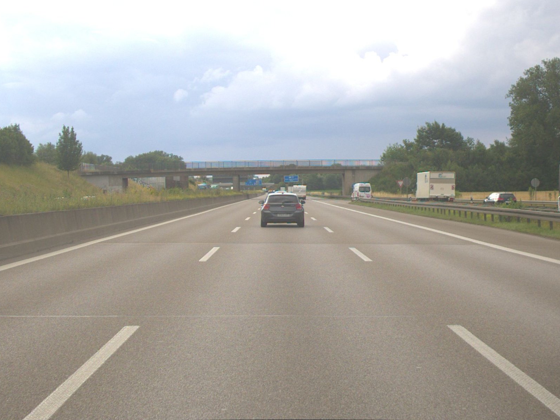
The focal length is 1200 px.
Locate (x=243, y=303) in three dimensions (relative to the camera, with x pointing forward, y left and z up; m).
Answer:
(15.76, 0.48, -1.22)

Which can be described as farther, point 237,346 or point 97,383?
point 237,346

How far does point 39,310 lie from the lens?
14.8 meters

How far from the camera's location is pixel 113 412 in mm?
8139

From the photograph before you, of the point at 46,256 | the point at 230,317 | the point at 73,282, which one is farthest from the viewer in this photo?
the point at 46,256

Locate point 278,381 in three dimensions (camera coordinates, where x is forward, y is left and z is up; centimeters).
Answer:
(932, 1, -133)

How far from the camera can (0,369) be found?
1008 centimetres

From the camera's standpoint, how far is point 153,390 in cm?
900

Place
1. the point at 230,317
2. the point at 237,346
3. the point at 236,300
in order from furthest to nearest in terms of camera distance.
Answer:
the point at 236,300
the point at 230,317
the point at 237,346

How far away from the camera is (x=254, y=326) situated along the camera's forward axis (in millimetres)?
13115

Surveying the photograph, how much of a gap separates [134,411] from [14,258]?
17835 millimetres

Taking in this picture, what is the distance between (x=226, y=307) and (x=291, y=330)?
103 inches

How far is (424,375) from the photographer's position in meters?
9.76

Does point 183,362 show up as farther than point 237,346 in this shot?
No

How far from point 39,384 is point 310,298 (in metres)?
7.55

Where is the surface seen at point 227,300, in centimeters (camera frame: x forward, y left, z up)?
(1613, 71, -120)

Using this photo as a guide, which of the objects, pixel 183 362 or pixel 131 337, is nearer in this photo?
pixel 183 362

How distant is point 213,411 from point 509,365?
123 inches

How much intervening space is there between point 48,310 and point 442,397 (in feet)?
23.8

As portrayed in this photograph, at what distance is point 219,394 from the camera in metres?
8.90

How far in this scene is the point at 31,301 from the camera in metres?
15.9

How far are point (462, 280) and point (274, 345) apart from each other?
8825 millimetres

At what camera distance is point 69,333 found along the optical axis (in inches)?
495
